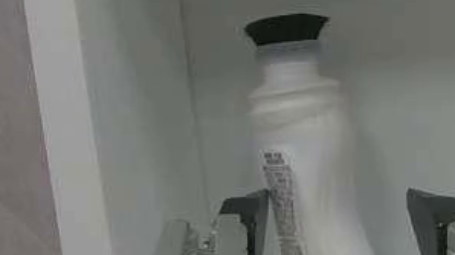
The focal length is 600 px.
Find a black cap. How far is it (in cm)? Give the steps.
Location: (287, 29)
Opposite edges: (246, 32), (324, 25)
Size in the image = sqrt((324 - 246)^2 + (32 - 25)^2) = 78 px
Physical size: about 2.9 cm
Distance = focal length * physical size / size in the image = 600 * 2.9 / 78 = 22.3 cm
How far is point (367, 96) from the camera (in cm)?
27.0
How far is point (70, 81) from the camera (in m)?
0.186
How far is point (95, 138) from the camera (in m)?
0.188
